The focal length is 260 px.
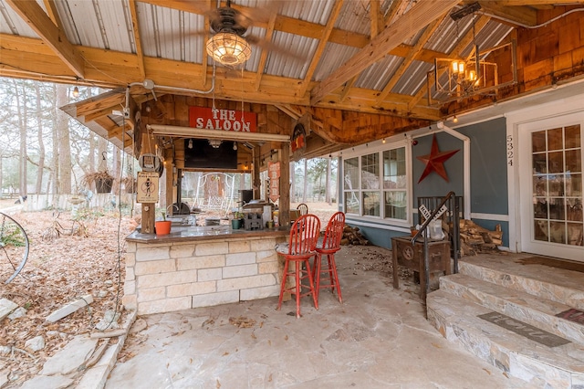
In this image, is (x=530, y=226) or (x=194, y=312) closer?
(x=194, y=312)

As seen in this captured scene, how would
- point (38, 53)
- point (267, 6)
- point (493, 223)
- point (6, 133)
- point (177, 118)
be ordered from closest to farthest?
point (267, 6)
point (38, 53)
point (177, 118)
point (493, 223)
point (6, 133)

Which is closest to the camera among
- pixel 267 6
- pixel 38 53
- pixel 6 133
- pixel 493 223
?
pixel 267 6

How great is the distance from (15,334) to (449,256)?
508 cm

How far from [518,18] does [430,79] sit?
3.83ft

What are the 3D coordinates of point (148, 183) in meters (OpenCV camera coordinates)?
(-1.87, -0.15, 3.36)

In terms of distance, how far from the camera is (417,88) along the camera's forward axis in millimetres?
4387

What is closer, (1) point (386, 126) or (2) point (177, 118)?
(2) point (177, 118)

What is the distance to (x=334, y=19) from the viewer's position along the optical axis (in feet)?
9.47

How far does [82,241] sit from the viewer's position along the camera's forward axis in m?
6.55

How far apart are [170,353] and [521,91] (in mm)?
5290

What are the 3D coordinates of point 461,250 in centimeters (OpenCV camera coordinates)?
(254, 84, 388)

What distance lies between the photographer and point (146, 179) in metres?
3.35

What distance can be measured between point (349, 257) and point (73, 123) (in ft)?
50.7

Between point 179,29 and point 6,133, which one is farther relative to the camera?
point 6,133

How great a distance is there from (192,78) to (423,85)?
3.64 meters

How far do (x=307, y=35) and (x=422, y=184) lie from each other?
4.08 metres

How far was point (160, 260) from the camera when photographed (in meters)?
3.24

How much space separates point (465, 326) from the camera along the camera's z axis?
2.43m

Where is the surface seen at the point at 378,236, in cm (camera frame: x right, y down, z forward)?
(231, 114, 691)

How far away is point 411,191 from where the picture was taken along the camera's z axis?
5.90 m

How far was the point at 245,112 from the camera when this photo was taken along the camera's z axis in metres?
3.93

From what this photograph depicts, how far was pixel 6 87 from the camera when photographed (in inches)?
465
